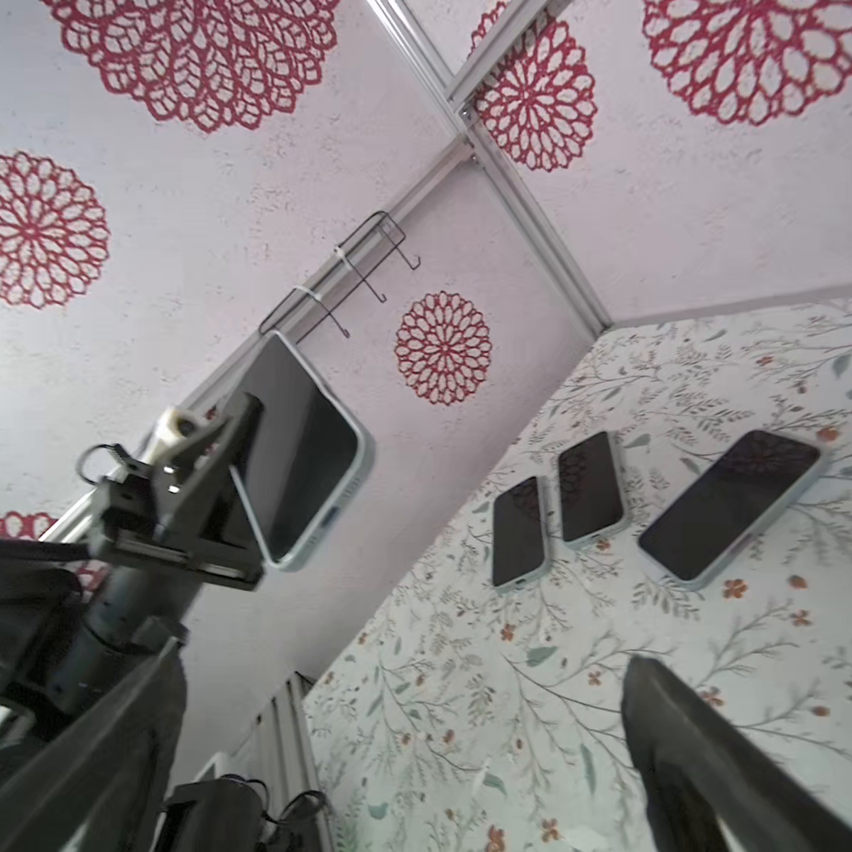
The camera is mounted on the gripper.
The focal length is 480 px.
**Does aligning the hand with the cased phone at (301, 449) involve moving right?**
nope

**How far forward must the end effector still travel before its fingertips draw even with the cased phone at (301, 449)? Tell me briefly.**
14.7 cm forward.

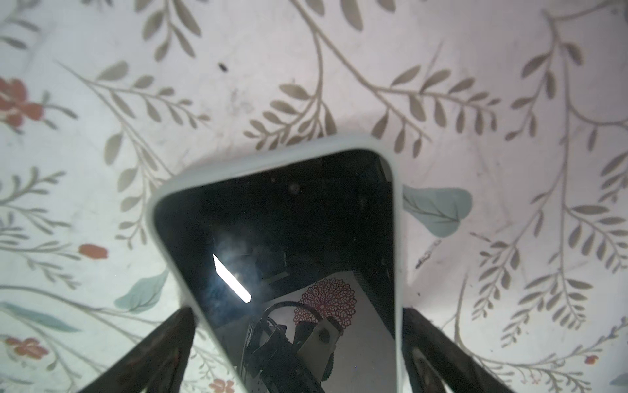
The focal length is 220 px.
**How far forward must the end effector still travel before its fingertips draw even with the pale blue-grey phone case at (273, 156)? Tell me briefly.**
0.5 cm forward.

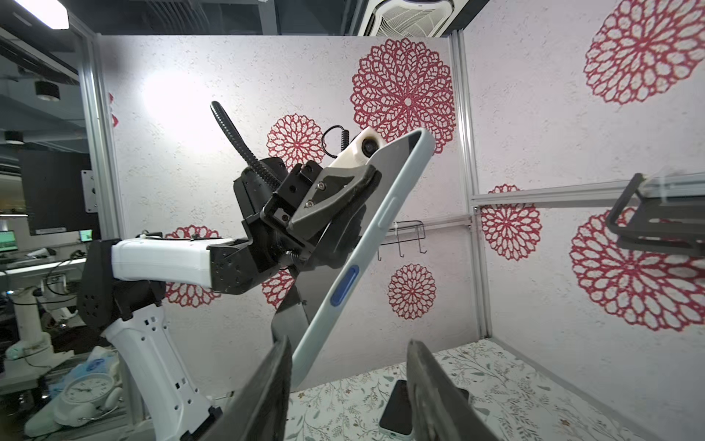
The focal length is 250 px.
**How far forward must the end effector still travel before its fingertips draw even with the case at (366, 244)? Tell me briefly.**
4.6 cm forward.

